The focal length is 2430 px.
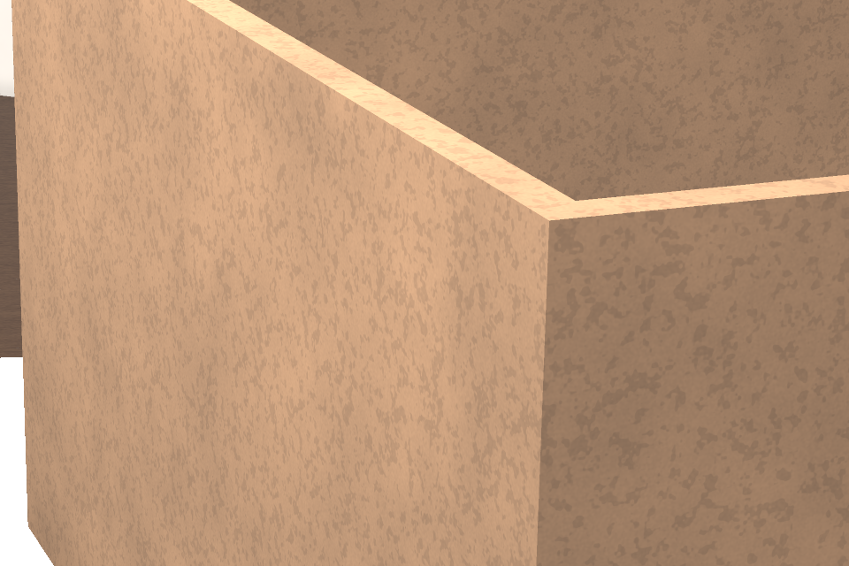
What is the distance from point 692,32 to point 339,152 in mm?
381

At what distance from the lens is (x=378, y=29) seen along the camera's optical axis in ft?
2.724

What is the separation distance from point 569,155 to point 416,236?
1.292ft

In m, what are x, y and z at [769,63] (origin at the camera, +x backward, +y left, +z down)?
(-0.895, -0.127, -0.081)

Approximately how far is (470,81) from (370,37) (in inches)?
1.64

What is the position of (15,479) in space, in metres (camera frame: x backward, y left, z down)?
(-0.890, 0.150, 0.072)

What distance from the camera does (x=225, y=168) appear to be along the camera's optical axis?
0.596 meters

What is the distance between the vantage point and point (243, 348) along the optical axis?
0.596m

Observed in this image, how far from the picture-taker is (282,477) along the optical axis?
0.578 metres

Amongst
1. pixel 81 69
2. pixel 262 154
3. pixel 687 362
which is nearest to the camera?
pixel 687 362

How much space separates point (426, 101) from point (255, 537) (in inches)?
10.88

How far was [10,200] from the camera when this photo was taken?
401.5cm

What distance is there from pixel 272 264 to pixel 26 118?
0.240m

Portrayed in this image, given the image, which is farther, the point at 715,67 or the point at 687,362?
the point at 715,67

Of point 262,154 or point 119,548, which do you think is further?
point 119,548

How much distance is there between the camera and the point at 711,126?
89.3 centimetres

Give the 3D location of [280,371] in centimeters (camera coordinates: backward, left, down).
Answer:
(-57.2, 3.4, 2.1)

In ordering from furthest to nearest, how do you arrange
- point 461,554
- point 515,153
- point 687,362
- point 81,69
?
point 515,153
point 81,69
point 461,554
point 687,362

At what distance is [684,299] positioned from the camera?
0.442 metres

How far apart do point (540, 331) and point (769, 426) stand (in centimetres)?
5.4

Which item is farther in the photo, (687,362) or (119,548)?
(119,548)

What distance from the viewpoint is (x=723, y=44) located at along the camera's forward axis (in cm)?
88.5

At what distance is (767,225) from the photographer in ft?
1.459
